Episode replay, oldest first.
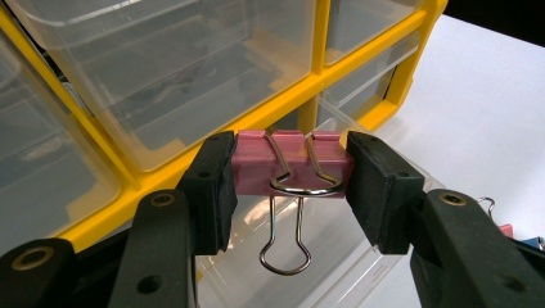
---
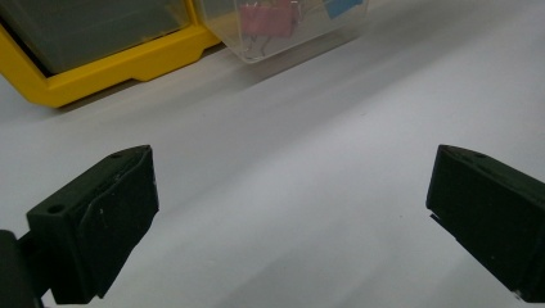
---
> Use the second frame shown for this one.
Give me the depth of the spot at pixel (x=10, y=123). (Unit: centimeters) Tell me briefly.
Depth: 20.8 centimeters.
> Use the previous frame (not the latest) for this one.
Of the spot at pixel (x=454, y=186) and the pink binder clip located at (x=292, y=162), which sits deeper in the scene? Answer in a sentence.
The spot at pixel (x=454, y=186) is the farther one.
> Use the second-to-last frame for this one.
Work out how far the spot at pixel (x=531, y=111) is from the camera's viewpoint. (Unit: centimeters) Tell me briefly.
31.2 centimeters, roughly.
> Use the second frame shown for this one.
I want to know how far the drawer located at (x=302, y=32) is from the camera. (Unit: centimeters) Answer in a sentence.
It's about 20.6 centimeters away.
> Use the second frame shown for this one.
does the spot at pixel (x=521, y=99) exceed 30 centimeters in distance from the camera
no
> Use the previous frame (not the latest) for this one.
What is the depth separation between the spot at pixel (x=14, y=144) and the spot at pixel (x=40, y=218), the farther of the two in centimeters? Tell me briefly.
Approximately 2.0 centimeters.
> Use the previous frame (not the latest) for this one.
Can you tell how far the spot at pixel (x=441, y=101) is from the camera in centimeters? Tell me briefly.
Approximately 32.6 centimeters.
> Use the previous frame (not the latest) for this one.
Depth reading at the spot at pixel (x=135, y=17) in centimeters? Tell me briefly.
Looks like 8.7 centimeters.
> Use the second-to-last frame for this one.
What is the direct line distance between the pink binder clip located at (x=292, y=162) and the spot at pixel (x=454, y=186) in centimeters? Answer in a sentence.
My estimate is 23.7 centimeters.
